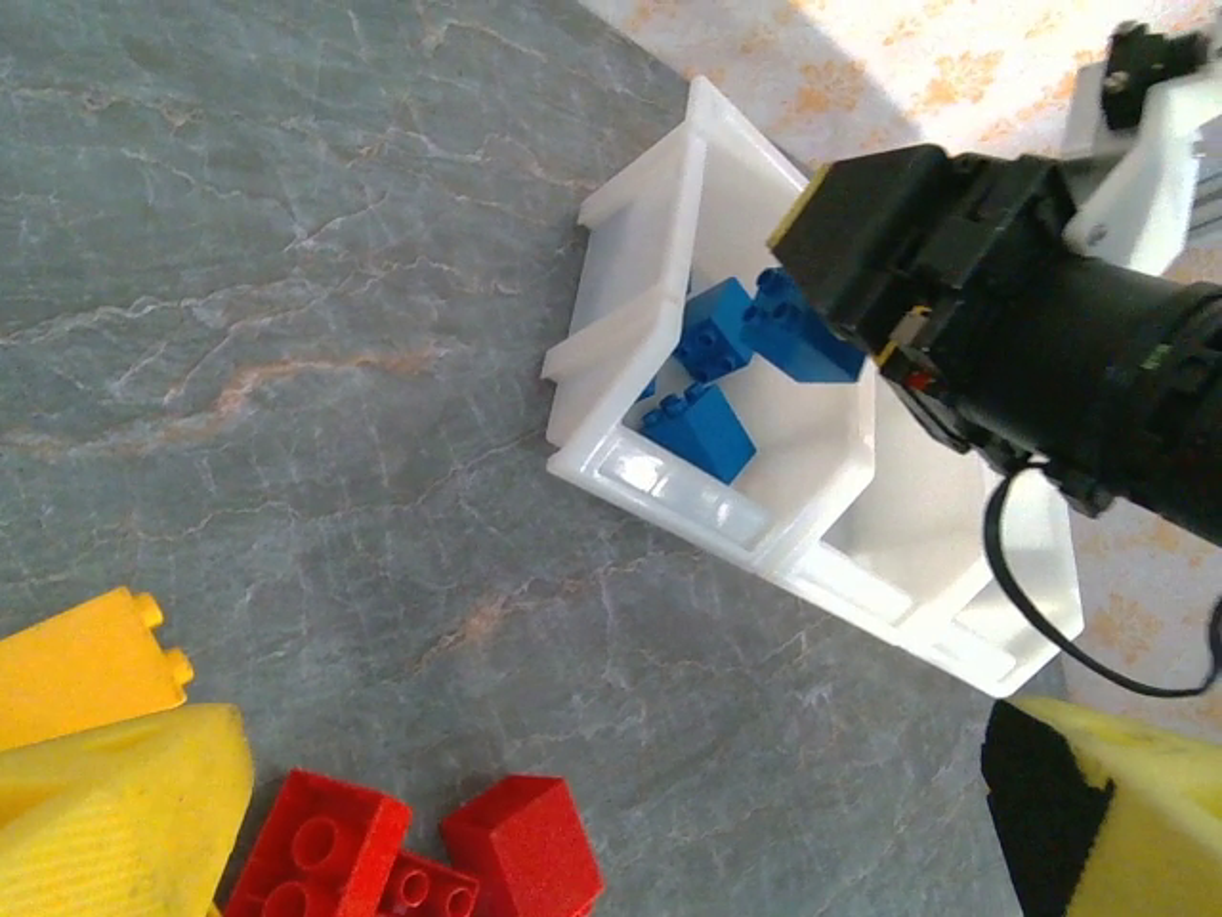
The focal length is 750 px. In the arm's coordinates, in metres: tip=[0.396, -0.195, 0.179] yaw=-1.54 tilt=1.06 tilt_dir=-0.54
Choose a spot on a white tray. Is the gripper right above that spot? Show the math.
White tray: pixel (652, 209)
Spot straight below the gripper: (211, 749)
Offset right in the picture: about 0.120 m
Offset up in the picture: about 0.212 m
Picture right, in the arm's axes = (cos(yaw), sin(yaw)) = (cos(-1.54), sin(-1.54)) = (0.031, -1.000)
Picture up, in the arm's axes = (-sin(yaw), cos(yaw)) = (1.000, 0.031)
Move = offset right * picture right + offset up * picture up = 0.120 * (0.031, -1.000) + 0.212 * (1.000, 0.031) = (0.216, -0.113) m
Goal = tip + move = (0.396, -0.195) + (0.216, -0.113) = (0.612, -0.308) m
Distance to move = sqrt(0.216^2 + (-0.113)^2) = 0.244 m
Lined up (within 0.02 m)? 0.244 >= 0.02, so no
